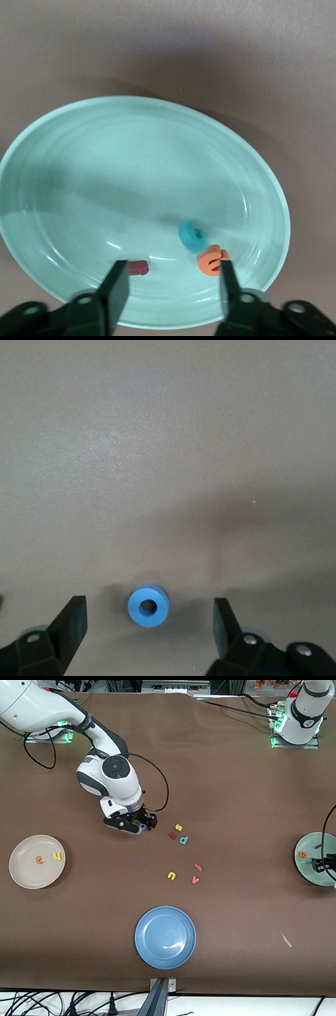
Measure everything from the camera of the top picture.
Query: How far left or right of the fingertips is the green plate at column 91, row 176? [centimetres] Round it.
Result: Left 6 centimetres.
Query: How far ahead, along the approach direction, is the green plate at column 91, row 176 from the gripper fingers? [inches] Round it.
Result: Approx. 1 inch.
